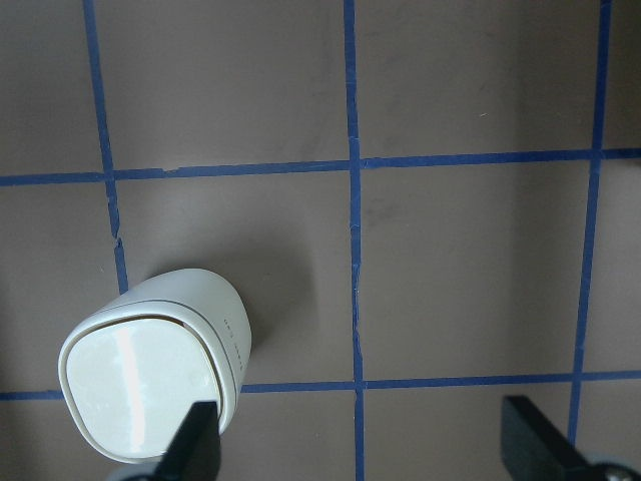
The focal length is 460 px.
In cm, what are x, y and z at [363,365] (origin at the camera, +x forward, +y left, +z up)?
(50.2, -4.0, -13.9)

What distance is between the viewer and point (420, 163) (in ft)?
1.49

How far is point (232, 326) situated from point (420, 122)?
26.0 centimetres

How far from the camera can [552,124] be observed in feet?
1.46

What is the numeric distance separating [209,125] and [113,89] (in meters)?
0.10

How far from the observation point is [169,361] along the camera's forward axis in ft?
1.16

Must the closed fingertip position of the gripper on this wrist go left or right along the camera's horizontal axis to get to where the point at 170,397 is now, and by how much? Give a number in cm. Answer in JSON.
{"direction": "left", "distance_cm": 13.2}

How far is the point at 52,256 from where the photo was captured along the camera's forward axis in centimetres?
47.8

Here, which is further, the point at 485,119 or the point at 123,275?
the point at 123,275

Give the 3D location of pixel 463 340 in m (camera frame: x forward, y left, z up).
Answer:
(0.495, -0.146, -0.110)

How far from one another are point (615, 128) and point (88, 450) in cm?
65.9

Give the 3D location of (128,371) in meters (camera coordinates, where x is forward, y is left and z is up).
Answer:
(0.356, 0.153, -0.103)

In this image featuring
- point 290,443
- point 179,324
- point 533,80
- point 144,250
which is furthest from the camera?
point 290,443

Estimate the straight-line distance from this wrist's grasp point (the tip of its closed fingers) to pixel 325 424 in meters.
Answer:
0.39

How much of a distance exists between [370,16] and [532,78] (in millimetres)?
164

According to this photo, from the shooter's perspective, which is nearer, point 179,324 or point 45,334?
point 179,324

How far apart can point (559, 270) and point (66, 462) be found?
0.59m

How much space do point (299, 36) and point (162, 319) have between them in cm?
28.0

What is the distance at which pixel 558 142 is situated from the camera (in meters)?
0.45

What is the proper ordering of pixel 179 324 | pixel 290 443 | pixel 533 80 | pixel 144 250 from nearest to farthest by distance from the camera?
pixel 179 324 → pixel 533 80 → pixel 144 250 → pixel 290 443

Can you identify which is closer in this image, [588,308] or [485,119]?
[485,119]

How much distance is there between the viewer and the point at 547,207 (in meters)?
0.46

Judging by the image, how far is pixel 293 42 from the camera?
43.2 centimetres

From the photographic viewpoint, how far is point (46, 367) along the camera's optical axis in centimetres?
50.6

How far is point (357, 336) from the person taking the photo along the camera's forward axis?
49.5 centimetres

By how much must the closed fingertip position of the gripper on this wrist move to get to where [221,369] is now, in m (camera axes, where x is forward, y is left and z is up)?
(0.200, 0.092, -0.042)

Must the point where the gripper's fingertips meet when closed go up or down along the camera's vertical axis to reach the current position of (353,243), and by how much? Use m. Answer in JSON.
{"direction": "up", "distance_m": 0.054}
